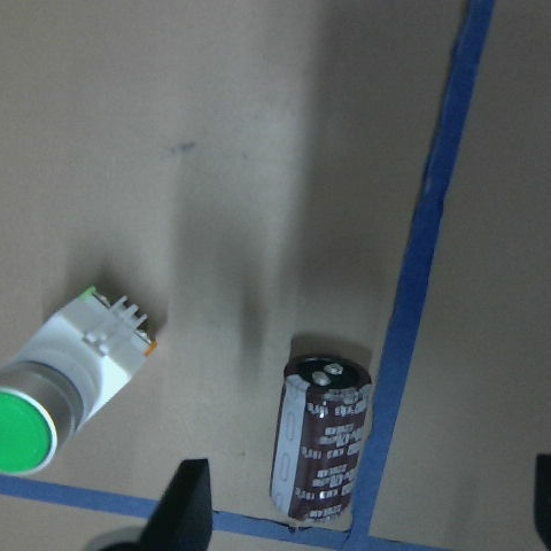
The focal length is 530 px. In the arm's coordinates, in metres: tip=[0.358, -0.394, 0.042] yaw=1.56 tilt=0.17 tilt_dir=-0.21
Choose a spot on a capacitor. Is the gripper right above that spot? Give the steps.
Capacitor: at (325, 396)
Spot straight below the gripper: (365, 430)
Error right in the picture ~ -0.013 m
Error up in the picture ~ 0.016 m
Picture right, in the arm's axes = (cos(yaw), sin(yaw)) = (cos(1.56), sin(1.56)) = (0.011, 1.000)
Picture up, in the arm's axes = (-sin(yaw), cos(yaw)) = (-1.000, 0.011)
Move = error right * picture right + error up * picture up = -0.013 * (0.011, 1.000) + 0.016 * (-1.000, 0.011) = (-0.016, -0.013) m
Goal = tip + move = (0.358, -0.394) + (-0.016, -0.013) = (0.342, -0.407) m
Length of the move = sqrt((-0.016)**2 + (-0.013)**2) = 0.021 m
Lined up (within 0.02 m)? 0.021 >= 0.02, so no
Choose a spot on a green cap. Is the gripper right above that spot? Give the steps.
Green cap: at (4, 429)
Spot straight below the gripper: (365, 430)
Error right in the picture ~ -0.097 m
Error up in the picture ~ 0.023 m
Picture right, in the arm's axes = (cos(yaw), sin(yaw)) = (cos(1.56), sin(1.56)) = (0.011, 1.000)
Picture up, in the arm's axes = (-sin(yaw), cos(yaw)) = (-1.000, 0.011)
Move = error right * picture right + error up * picture up = -0.097 * (0.011, 1.000) + 0.023 * (-1.000, 0.011) = (-0.024, -0.097) m
Goal = tip + move = (0.358, -0.394) + (-0.024, -0.097) = (0.334, -0.491) m
Length of the move = sqrt((-0.024)**2 + (-0.097)**2) = 0.100 m
Lined up (within 0.02 m)? 0.100 >= 0.02, so no
